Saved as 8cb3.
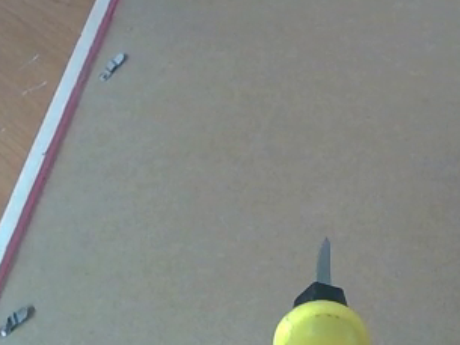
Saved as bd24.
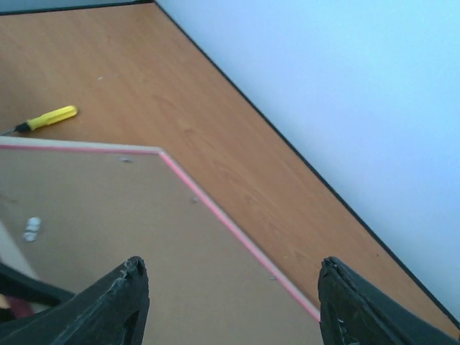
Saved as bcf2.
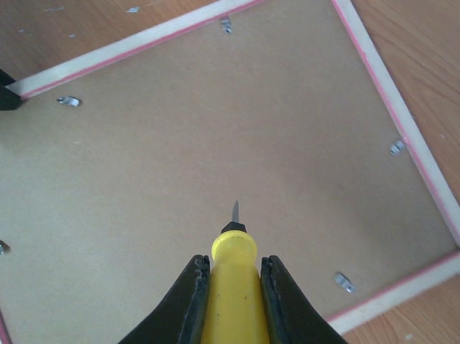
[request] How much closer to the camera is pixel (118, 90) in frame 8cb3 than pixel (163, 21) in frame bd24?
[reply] 0.348 metres.
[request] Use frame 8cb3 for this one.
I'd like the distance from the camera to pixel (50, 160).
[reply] About 0.415 metres.
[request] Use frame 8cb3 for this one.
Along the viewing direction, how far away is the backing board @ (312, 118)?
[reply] About 0.347 metres.
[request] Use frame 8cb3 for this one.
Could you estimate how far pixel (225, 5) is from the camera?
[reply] About 0.425 metres.
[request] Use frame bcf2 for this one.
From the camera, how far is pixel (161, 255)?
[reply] About 0.263 metres.
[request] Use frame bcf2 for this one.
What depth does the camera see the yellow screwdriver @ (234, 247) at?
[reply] About 0.101 metres.
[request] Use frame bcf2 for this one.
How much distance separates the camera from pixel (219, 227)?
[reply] About 0.268 metres.
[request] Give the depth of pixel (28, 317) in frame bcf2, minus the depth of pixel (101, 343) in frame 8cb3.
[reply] -0.076 metres.
